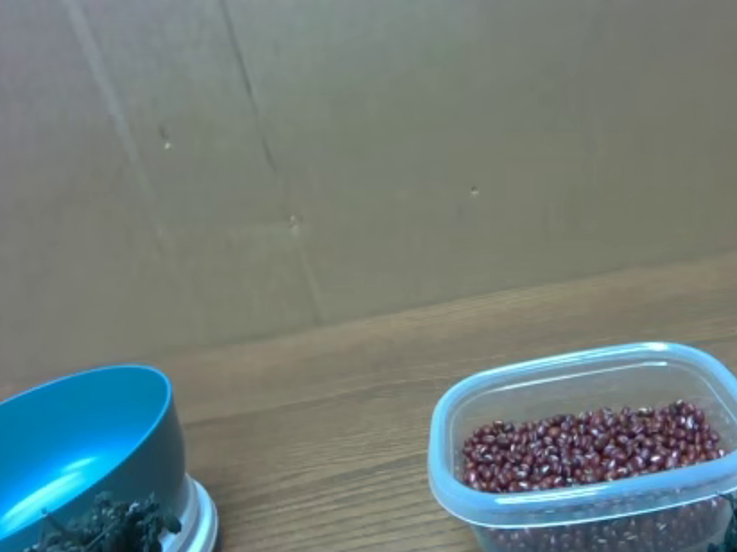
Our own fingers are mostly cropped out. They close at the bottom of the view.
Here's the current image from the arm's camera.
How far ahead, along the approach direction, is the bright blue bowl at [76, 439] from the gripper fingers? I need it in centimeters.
25.0
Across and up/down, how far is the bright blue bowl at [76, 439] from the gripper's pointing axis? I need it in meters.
left by 0.251 and down by 0.166
